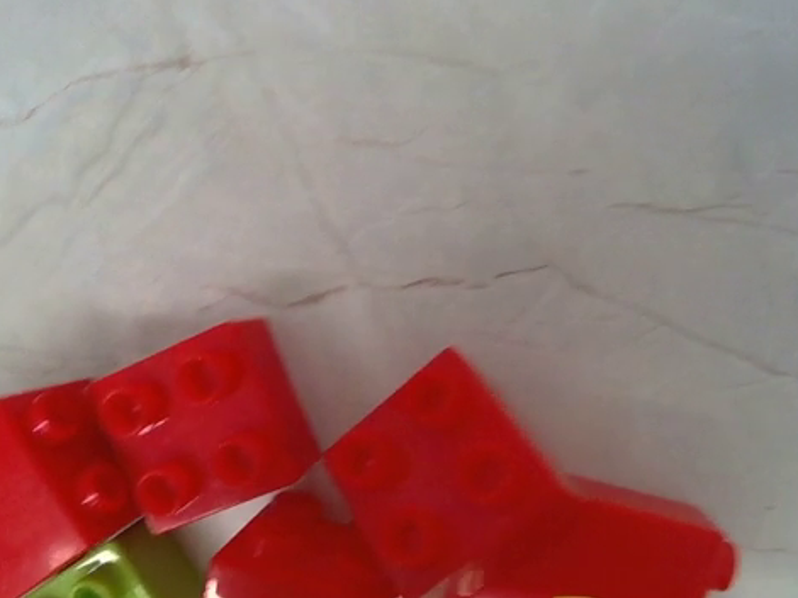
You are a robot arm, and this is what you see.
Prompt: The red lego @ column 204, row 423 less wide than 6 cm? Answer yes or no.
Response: yes

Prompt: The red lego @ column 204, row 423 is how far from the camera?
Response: around 12.1 cm

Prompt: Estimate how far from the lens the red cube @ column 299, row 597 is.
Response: around 11.0 cm

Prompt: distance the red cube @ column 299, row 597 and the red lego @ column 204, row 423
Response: around 3.5 cm

